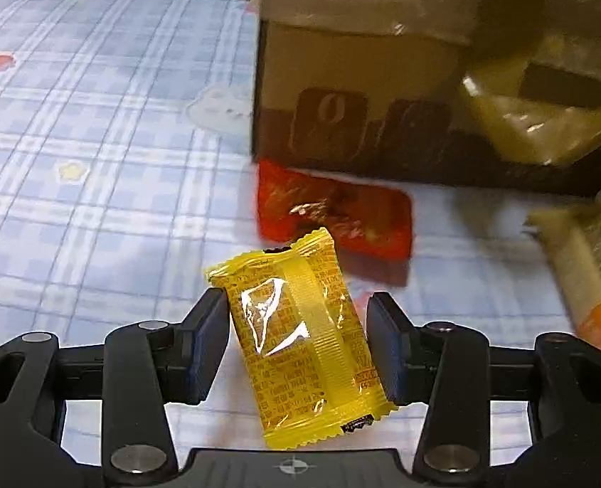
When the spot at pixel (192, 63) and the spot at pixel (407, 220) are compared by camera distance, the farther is the spot at pixel (192, 63).
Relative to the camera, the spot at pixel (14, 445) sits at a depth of 6 cm.
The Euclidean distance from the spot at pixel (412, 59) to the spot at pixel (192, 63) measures 17 cm.
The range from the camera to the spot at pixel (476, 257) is 26 cm.
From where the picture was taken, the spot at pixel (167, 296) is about 22 cm away.
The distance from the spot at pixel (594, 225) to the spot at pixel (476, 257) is 7 cm.
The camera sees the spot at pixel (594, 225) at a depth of 24 cm.
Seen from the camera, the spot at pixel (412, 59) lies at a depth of 22 cm.
